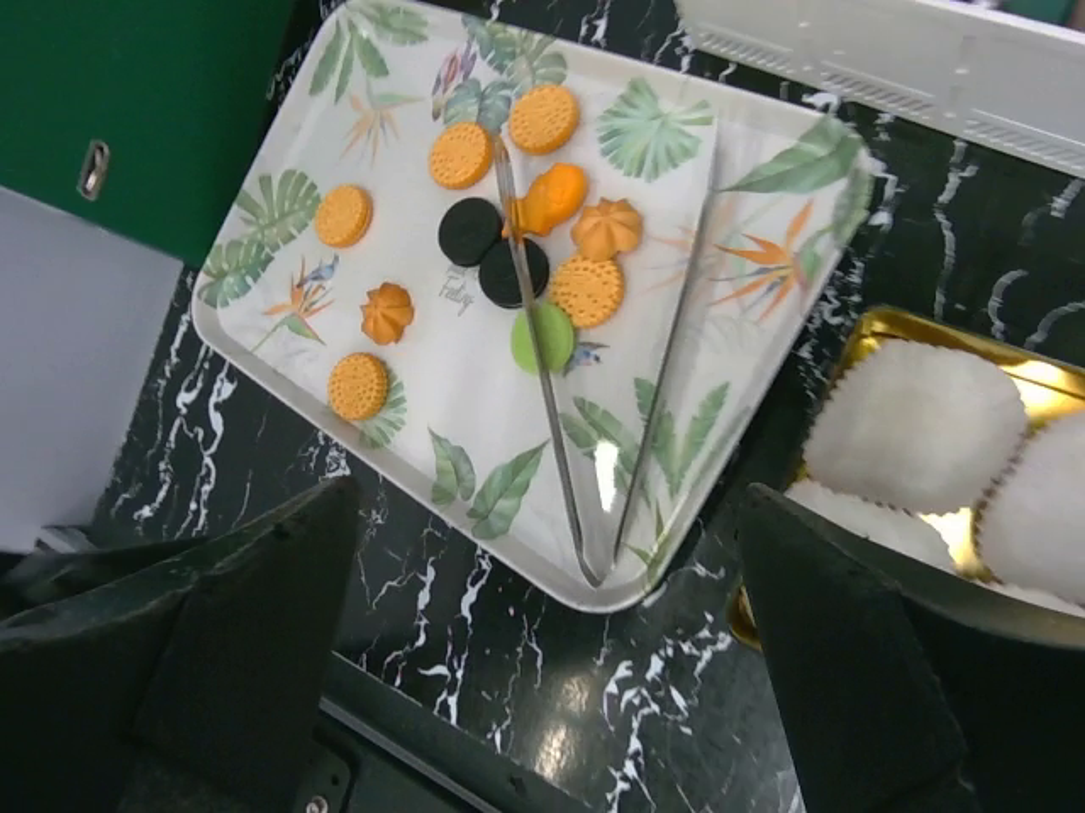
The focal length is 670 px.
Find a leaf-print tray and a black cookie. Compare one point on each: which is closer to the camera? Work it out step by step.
Leaf-print tray: at (394, 71), depth ≈ 50.7 cm
Black cookie: at (468, 229), depth ≈ 43.7 cm
Comparison: 43.7 < 50.7
Closer to the camera: black cookie
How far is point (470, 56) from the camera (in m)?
0.478
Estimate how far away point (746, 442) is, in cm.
36.7
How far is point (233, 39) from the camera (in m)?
0.529
